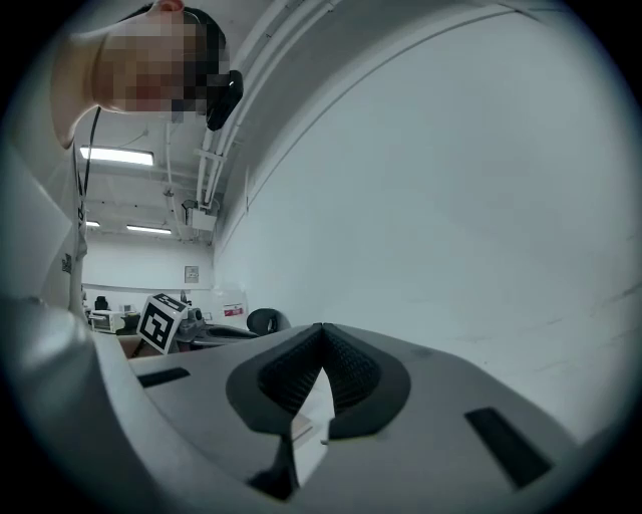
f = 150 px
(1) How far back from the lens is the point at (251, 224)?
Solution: 143.0 cm
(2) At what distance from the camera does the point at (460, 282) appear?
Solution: 27.1 cm
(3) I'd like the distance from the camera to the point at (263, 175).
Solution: 125.8 cm
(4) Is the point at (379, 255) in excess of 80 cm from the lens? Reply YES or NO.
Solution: NO
